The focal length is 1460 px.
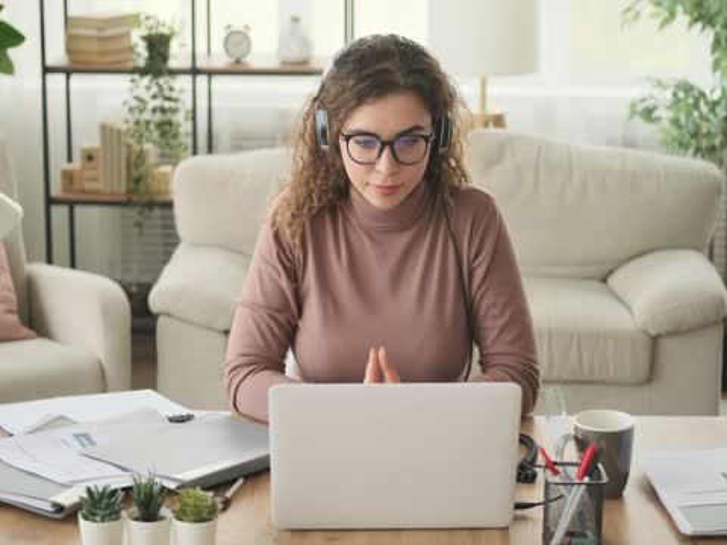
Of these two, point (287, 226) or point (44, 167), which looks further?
point (44, 167)

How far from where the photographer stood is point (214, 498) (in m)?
1.70

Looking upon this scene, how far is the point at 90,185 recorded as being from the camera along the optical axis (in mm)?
4743

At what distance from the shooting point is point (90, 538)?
5.22 feet

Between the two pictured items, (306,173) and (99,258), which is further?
(99,258)

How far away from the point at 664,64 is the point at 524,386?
3.10 m

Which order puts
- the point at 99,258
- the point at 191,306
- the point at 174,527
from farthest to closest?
1. the point at 99,258
2. the point at 191,306
3. the point at 174,527

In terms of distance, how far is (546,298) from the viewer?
154 inches

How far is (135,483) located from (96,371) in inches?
76.2

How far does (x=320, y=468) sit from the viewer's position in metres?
1.69

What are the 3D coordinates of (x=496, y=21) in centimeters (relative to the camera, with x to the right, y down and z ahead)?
(40, -75, 438)

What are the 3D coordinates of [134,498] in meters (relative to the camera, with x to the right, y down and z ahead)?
(-0.25, 0.25, 1.59)

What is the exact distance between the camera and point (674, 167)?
423 centimetres

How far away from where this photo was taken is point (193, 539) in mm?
1582

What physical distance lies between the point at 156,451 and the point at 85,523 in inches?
12.2

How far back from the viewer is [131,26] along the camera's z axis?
15.3ft

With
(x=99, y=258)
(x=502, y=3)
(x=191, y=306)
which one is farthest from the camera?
(x=99, y=258)

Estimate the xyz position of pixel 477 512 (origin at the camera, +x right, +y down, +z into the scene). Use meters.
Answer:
(0.13, 0.28, 1.72)

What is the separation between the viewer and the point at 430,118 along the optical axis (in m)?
2.14

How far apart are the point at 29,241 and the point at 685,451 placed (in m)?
3.58

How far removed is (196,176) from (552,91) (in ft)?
5.04

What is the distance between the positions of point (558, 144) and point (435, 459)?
8.90 ft

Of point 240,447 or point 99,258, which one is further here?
point 99,258
